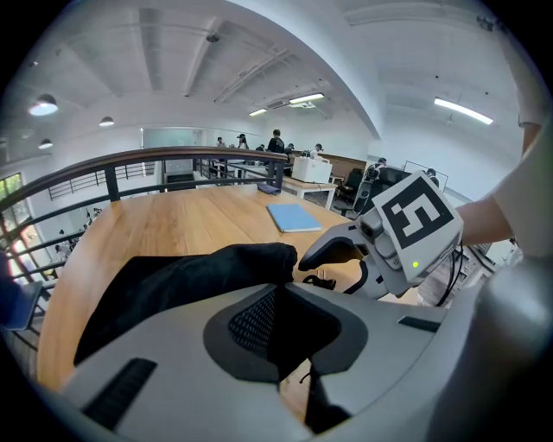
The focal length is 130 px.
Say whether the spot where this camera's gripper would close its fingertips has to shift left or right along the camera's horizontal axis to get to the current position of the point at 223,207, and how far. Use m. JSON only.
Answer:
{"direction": "left", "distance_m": 0.219}

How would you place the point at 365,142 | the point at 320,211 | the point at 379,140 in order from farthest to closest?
the point at 365,142
the point at 379,140
the point at 320,211

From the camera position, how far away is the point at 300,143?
181.70 inches

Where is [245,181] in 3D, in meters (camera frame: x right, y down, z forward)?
(-0.245, -0.297, 1.001)

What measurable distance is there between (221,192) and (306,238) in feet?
1.669

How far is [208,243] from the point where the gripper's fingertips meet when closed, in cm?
25.7

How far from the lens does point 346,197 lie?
396.9 centimetres

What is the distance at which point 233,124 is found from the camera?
4.725 metres

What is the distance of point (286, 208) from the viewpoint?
0.545m

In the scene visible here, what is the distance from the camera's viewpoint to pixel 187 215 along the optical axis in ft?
1.315

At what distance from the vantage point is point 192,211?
1.429ft

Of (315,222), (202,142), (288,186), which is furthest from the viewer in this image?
(202,142)

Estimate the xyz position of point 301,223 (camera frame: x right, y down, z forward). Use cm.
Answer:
(8.3, 1.4, 44.0)

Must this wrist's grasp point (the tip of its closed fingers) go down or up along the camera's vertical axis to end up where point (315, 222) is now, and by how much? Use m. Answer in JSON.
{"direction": "up", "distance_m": 0.042}

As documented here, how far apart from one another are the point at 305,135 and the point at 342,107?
64.31 inches

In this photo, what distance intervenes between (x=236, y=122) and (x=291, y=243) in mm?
6342

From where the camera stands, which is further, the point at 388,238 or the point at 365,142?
the point at 365,142

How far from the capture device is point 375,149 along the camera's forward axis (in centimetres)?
294.8

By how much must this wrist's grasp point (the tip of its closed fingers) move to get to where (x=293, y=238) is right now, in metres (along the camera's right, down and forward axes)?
(0.040, 0.003, 0.261)

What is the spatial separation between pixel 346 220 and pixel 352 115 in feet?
15.051

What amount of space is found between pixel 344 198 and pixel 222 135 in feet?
17.579

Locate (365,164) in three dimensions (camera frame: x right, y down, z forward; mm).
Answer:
(2696, -1658, 3348)

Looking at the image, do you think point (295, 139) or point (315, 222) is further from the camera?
point (295, 139)

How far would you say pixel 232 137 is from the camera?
4.965 meters

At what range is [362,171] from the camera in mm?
3487

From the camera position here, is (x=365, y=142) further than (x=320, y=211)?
Yes

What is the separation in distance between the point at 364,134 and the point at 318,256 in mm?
4614
